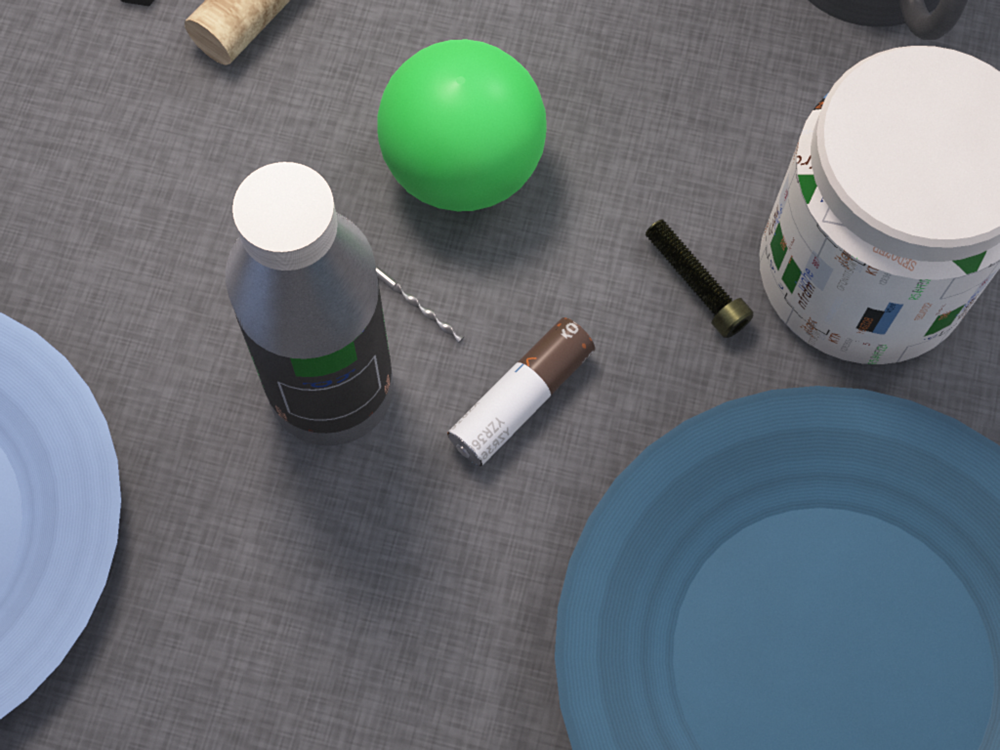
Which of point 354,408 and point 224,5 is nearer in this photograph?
point 354,408

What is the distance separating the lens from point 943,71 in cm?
52.7

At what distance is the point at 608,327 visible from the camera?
60.4 cm

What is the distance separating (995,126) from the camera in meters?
0.519

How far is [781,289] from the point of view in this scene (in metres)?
0.585

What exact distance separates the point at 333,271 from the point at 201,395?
5.56 inches

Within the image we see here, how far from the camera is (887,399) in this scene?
574 millimetres

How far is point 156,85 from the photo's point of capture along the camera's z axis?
64.2cm

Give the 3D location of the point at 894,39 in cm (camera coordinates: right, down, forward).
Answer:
(17.0, -14.5, 65.4)

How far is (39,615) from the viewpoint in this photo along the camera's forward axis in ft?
1.796

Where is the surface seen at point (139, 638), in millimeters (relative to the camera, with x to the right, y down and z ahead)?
(-132, 97, 557)

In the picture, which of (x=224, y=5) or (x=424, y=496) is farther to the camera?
(x=224, y=5)

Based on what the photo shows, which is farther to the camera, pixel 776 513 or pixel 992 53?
pixel 992 53

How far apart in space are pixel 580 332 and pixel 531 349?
0.065ft

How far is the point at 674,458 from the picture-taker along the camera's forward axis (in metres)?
0.567

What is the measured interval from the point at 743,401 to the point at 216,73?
10.37 inches

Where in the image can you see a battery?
(521,391)

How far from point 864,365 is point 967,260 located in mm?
89
